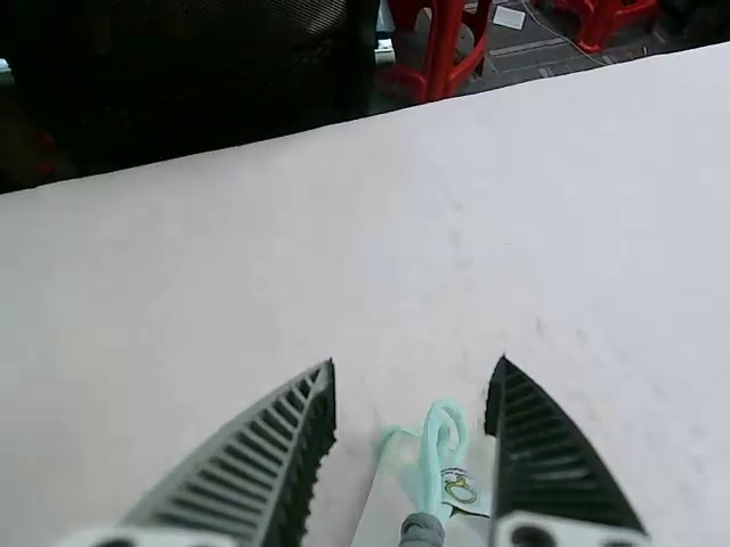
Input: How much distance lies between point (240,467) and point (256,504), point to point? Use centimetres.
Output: Estimated: 0.9 centimetres.
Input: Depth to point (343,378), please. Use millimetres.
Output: About 366 millimetres from the camera.
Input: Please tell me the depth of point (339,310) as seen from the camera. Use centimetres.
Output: The depth is 38.3 centimetres.
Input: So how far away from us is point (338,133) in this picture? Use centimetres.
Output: 43.5 centimetres or so.
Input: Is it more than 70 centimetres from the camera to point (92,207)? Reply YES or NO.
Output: NO
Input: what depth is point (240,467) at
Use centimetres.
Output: Maybe 9.2 centimetres.
